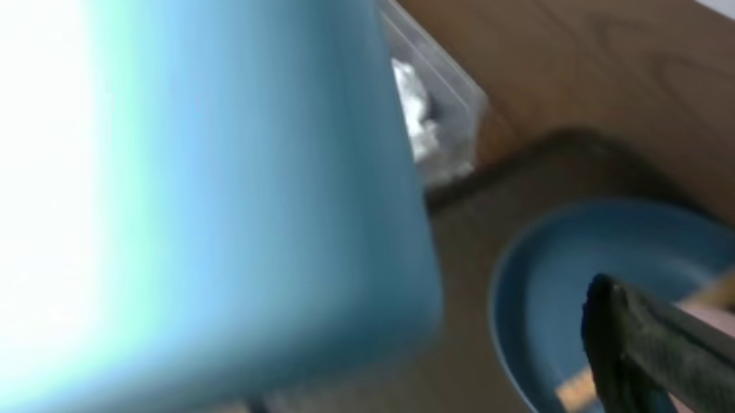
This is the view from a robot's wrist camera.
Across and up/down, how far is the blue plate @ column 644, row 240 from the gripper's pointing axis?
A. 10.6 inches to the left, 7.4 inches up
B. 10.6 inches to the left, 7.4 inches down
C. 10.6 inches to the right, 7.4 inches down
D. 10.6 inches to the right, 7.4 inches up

C

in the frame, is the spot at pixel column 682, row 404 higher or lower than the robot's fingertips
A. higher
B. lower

B

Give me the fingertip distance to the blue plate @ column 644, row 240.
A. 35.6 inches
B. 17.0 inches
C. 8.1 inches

B

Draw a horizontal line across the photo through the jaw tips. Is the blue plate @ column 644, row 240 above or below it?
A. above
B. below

A

